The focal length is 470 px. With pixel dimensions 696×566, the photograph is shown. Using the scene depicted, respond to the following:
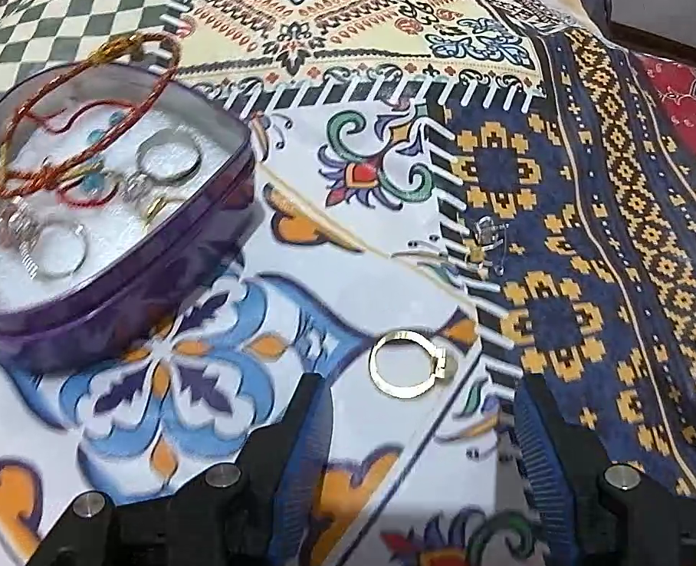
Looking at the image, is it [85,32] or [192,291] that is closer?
[192,291]

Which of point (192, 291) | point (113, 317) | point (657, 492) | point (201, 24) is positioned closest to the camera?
point (657, 492)

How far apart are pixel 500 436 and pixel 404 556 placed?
45 mm

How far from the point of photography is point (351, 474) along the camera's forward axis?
11.6 cm

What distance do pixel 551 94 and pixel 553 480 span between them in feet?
0.59

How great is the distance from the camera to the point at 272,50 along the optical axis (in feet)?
0.60

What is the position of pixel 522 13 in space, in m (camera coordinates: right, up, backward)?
(0.183, 0.300, -0.433)

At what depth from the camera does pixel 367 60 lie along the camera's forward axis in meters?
0.18

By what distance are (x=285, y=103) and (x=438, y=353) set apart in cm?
11.5

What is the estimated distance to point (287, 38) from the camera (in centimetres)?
18.3

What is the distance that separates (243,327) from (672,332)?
0.16 metres

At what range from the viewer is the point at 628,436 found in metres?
0.13

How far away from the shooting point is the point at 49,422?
106mm

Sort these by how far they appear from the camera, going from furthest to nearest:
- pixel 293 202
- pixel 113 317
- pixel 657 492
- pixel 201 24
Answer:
pixel 201 24
pixel 293 202
pixel 113 317
pixel 657 492

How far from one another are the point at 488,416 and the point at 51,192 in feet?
0.48

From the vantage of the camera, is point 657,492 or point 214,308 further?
point 214,308

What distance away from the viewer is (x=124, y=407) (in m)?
0.11

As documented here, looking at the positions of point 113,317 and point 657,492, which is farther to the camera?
point 113,317

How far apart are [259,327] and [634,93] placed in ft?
0.74

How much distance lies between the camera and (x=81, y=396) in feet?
0.37

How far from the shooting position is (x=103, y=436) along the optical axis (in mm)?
107

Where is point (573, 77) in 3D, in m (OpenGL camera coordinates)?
(0.112, 0.106, -0.204)

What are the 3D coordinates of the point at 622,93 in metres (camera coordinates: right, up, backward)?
(0.143, 0.102, -0.205)
